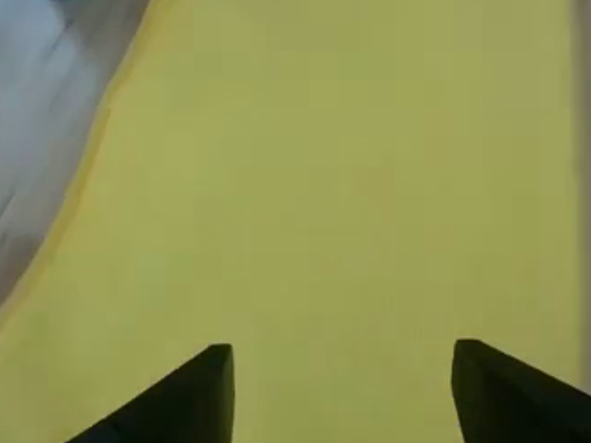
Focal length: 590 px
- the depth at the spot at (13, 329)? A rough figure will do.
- 0.23 metres.
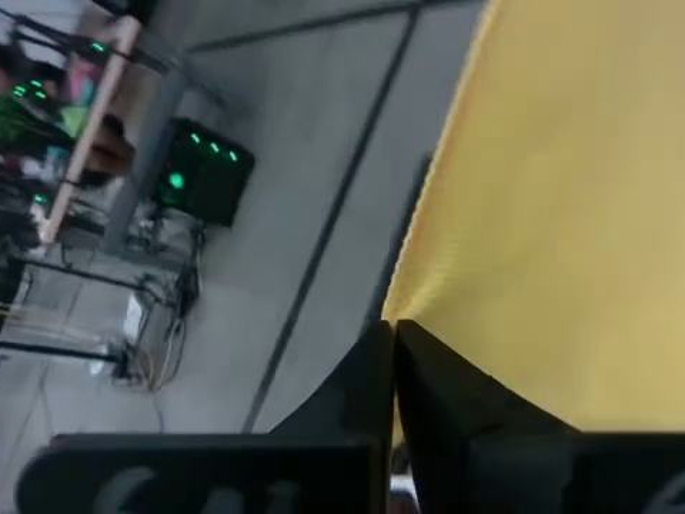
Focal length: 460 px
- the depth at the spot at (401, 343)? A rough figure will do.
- 0.09 metres.
